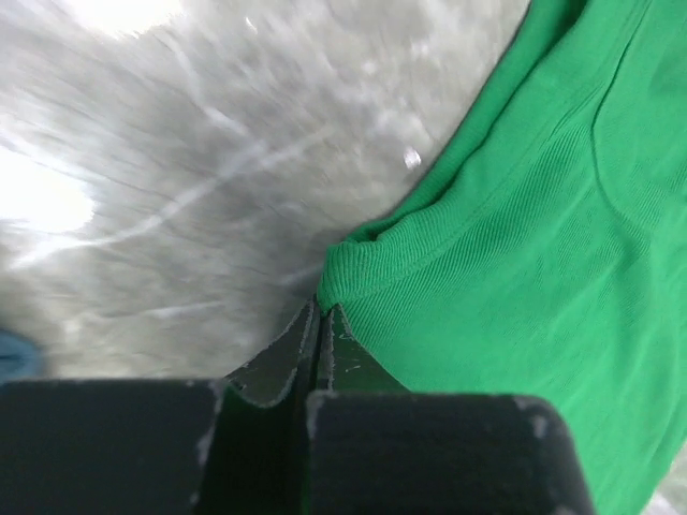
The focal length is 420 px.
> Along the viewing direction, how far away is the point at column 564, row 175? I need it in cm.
18.0cm
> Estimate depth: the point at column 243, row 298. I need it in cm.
15.2cm
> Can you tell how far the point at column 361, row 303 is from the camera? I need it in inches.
6.5in
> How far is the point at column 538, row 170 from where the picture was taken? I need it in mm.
175mm
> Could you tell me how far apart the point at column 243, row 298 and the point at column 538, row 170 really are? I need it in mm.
131mm
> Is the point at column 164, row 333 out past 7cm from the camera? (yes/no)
yes
